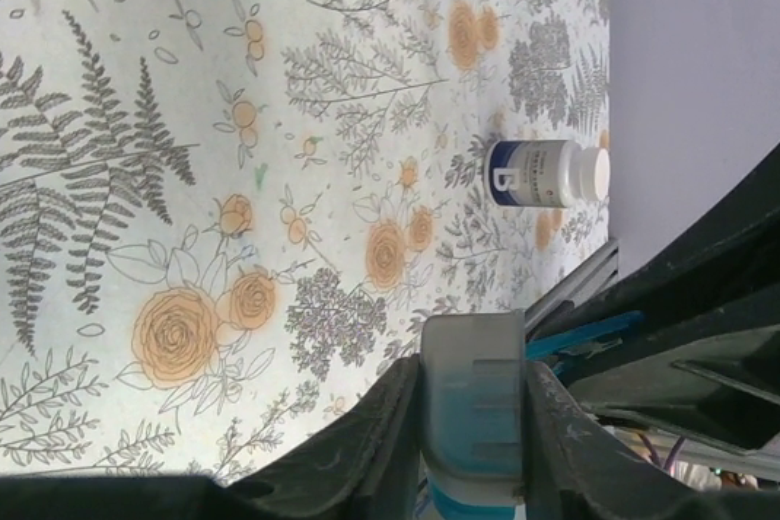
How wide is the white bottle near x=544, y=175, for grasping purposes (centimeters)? 4.9 cm
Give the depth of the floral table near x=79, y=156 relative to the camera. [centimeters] 21.0 cm
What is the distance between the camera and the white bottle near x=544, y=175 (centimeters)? 45.8 cm
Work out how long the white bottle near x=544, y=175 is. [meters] 0.094 m
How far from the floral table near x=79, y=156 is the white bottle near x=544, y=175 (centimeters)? 31.0 cm
